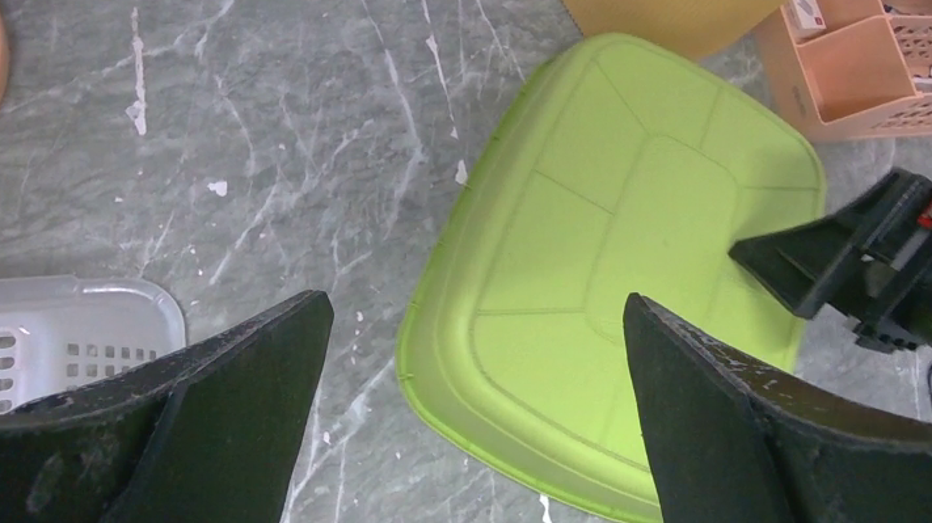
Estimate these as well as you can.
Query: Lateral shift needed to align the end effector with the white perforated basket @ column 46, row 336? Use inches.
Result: For the white perforated basket @ column 46, row 336: 8.4 in left.
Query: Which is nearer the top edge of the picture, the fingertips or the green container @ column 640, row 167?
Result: The green container @ column 640, row 167 is nearer the top of the picture than the fingertips.
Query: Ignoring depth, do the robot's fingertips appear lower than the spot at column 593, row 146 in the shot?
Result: Yes.
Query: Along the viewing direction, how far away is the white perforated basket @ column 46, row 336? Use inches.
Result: About 10.7 in.
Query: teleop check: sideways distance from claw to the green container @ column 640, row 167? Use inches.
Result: My estimate is 4.2 in right.
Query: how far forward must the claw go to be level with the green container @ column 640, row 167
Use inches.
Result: 8.5 in forward.
